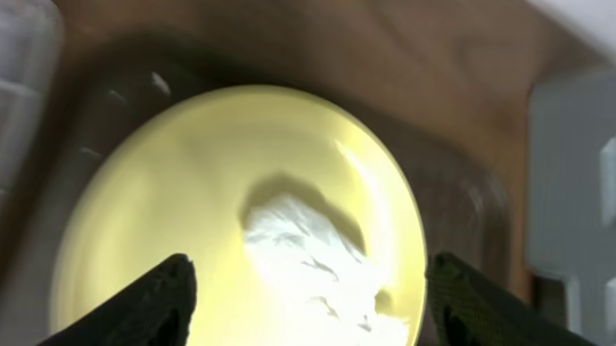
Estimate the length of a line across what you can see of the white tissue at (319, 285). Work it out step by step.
True size ≈ 4.7 cm
Opposite edges: (296, 306), (358, 250)
Size in the image = √((358 - 296)² + (306 - 250)²) = 84 px
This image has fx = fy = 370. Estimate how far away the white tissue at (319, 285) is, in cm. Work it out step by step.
Depth = focal length × true size / size in the image = 370 × 4.7 / 84 = 20.7 cm
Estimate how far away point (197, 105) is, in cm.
17.2
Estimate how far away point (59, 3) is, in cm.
17.5
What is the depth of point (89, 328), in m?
0.061
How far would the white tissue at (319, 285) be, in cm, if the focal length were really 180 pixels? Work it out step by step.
Depth = focal length × true size / size in the image = 180 × 4.7 / 84 = 10.1 cm
